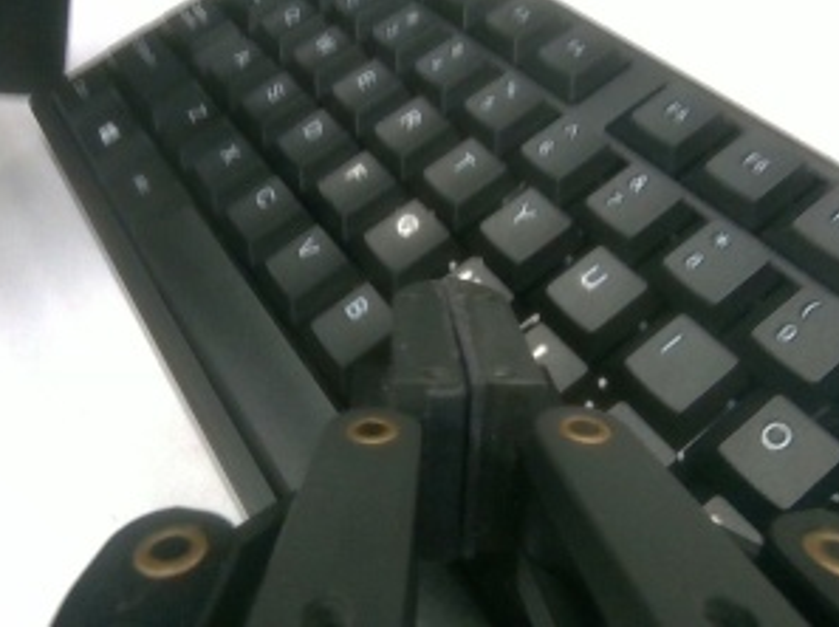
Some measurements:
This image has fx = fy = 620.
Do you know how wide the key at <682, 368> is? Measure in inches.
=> 0.7
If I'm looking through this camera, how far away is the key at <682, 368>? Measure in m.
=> 0.101
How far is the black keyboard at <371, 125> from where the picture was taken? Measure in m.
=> 0.147
